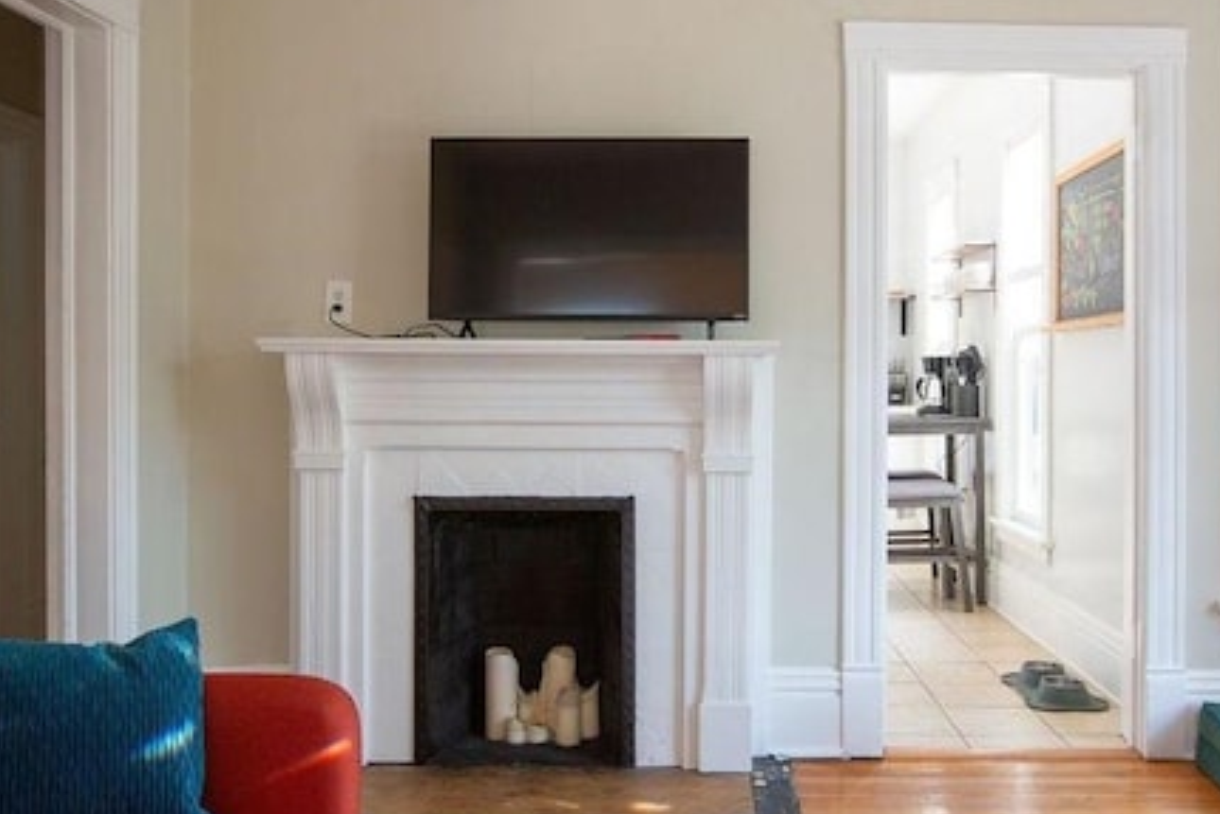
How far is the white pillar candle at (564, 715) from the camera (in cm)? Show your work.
Edge pixels: (566, 685), (567, 747)
Physical size ≈ 18.4 cm
Apparent size = √((567 - 566)² + (747 - 685)²) = 62 px
Focal length ≈ 1050 px
Depth = focal length × physical size / apparent size = 1050 × 18.4 / 62 = 311.6 cm
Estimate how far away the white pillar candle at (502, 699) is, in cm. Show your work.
Edge pixels: (501, 646), (503, 741)
Physical size ≈ 28.3 cm
Apparent size = √((503 - 501)² + (741 - 646)²) = 95 px
Depth = focal length × physical size / apparent size = 1050 × 28.3 / 95 = 312.8 cm
